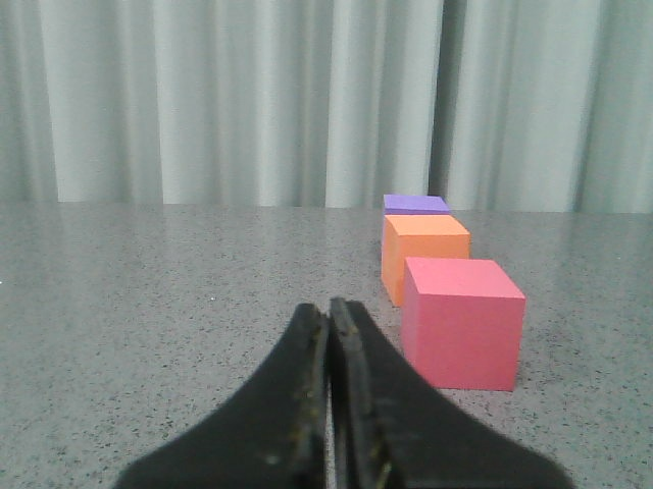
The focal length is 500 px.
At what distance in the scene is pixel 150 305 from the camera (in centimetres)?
39.7

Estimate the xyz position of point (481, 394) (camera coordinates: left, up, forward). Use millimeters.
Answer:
(-90, -101, 294)

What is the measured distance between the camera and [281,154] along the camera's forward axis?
70.4cm

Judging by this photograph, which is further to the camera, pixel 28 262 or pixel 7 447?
pixel 28 262

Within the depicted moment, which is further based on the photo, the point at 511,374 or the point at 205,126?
the point at 205,126

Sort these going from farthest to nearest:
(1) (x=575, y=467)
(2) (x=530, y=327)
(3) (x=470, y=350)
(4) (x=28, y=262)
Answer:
(4) (x=28, y=262) → (2) (x=530, y=327) → (3) (x=470, y=350) → (1) (x=575, y=467)

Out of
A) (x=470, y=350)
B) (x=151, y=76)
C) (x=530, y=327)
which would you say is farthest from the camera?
(x=151, y=76)

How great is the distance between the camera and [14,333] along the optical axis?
1.145ft

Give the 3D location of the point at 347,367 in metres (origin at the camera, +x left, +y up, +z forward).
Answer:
(-0.004, -0.026, 0.091)

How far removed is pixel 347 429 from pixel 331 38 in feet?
2.130

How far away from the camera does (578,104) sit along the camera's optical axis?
2.251ft

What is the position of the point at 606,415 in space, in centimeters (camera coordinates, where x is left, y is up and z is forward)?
(-15.5, -10.7, 27.9)

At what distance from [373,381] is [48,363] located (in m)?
0.302

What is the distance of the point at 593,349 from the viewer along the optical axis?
0.348 metres

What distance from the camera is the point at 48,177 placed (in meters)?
0.712

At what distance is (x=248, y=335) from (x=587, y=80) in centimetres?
58.3

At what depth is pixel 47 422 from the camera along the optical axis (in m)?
0.260

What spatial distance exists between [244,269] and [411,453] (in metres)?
0.425

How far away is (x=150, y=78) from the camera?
68.4cm

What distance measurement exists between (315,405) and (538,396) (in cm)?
26.0

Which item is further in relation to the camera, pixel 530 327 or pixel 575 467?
pixel 530 327

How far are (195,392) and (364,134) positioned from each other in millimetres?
490

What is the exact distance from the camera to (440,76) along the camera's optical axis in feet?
2.298
